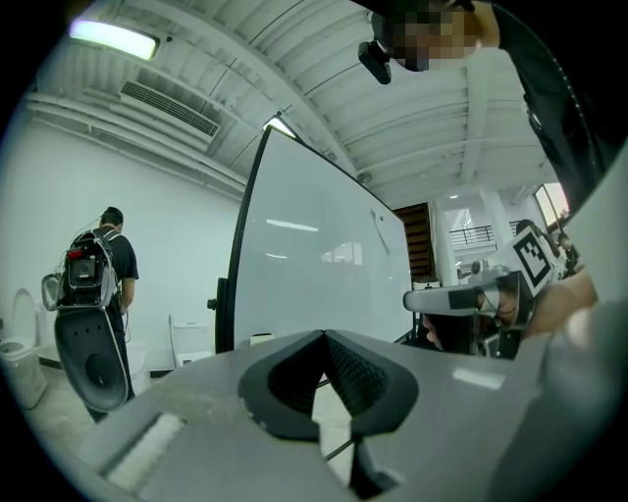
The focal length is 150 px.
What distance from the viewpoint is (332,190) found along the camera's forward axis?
1.837 ft

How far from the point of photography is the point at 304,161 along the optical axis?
497mm

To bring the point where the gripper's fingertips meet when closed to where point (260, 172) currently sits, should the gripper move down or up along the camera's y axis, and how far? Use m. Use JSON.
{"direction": "up", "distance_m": 0.285}

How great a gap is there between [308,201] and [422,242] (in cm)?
296.8

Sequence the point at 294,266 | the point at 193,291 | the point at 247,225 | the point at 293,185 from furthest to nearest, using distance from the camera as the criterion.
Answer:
the point at 193,291
the point at 293,185
the point at 294,266
the point at 247,225

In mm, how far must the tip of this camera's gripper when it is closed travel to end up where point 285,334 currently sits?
292

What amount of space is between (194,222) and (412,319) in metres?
2.37

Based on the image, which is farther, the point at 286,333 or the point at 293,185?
the point at 293,185

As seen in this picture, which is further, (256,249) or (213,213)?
(213,213)

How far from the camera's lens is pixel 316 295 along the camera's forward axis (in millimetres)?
427

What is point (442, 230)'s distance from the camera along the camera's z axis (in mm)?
1774

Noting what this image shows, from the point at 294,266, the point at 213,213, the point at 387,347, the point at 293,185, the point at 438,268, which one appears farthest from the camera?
the point at 438,268

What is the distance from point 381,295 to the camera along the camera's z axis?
0.65 m

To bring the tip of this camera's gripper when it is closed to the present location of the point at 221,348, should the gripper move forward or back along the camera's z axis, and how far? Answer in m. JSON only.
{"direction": "forward", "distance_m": 0.133}

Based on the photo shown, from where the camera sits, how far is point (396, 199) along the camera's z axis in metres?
2.07

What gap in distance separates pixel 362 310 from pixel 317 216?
1.305ft

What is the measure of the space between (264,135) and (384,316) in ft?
2.92

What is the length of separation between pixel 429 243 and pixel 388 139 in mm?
2095

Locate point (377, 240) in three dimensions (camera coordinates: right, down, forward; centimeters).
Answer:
(31.2, -6.3, 71.2)

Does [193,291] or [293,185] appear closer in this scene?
[293,185]

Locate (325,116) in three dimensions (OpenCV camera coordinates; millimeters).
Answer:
(94, -1314, 1115)

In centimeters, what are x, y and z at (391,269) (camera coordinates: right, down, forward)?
(41.7, 8.8, 76.3)

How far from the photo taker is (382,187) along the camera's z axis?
6.525 feet

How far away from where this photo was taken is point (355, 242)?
23.39 inches

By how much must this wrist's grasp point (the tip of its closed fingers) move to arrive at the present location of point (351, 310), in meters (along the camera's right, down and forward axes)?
(0.124, 0.155, 0.399)

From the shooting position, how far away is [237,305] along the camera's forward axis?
0.29 m

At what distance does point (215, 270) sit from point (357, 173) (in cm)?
203.2
